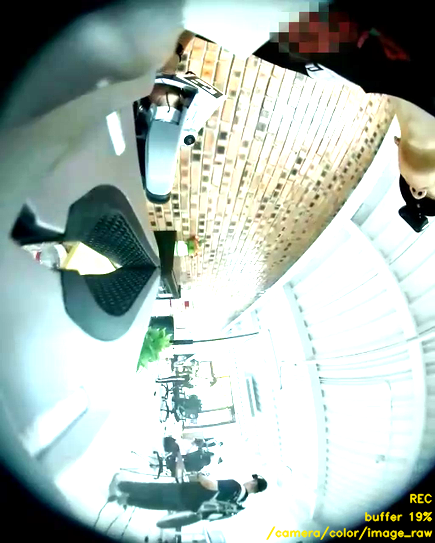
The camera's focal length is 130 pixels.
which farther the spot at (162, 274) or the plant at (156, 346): the spot at (162, 274)
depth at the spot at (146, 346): 46.0 centimeters
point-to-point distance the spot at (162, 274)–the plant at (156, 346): 41.2 centimeters
